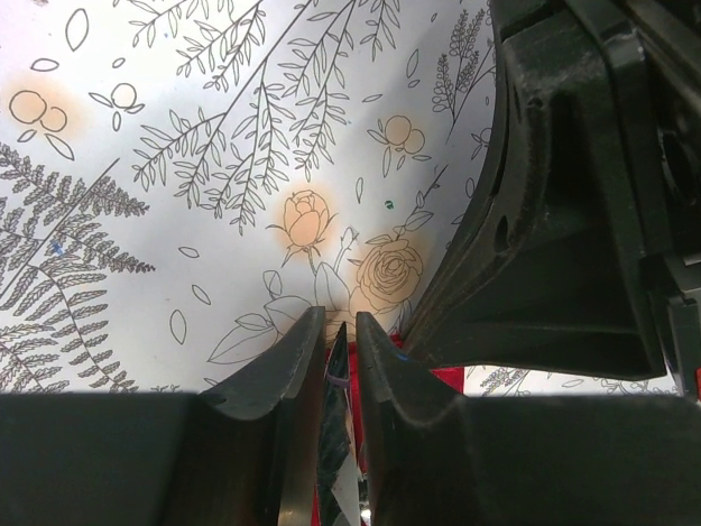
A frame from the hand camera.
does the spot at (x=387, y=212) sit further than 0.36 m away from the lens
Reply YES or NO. NO
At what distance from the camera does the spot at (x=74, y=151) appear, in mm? I'd estimate 122 mm.
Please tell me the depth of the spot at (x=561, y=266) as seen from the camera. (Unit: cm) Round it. Estimated at 12 cm.
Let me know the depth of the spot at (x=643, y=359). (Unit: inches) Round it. Roughly 5 in.
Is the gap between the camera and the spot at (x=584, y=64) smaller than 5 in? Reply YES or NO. YES
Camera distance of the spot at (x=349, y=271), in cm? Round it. It's 16 cm away.
